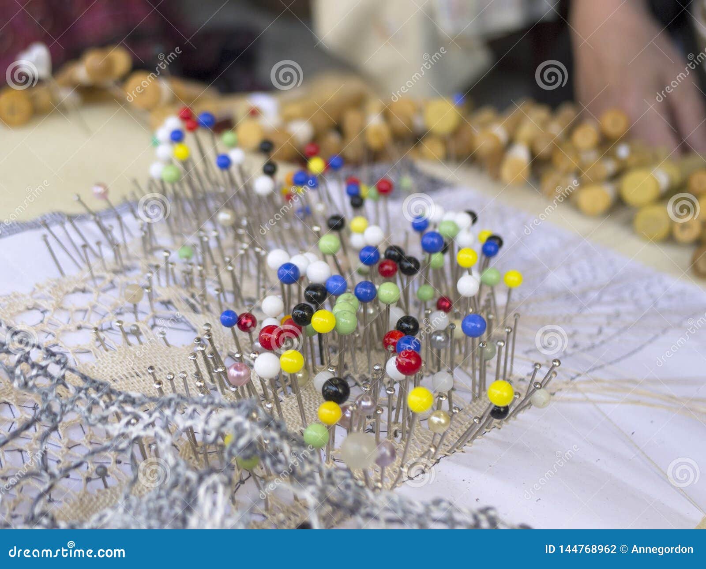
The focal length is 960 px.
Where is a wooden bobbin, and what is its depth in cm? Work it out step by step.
Location: (596, 197)
Edge pixels: (576, 206), (617, 189)
Apparent size = √((617 - 576)² + (206 - 189)²) = 44 px
Physical size ≈ 1.6 cm
Distance = focal length · physical size / apparent size = 960 · 1.6 / 44 = 34.9 cm
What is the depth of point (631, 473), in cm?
24.8
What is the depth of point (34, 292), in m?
0.270
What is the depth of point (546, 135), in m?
0.361
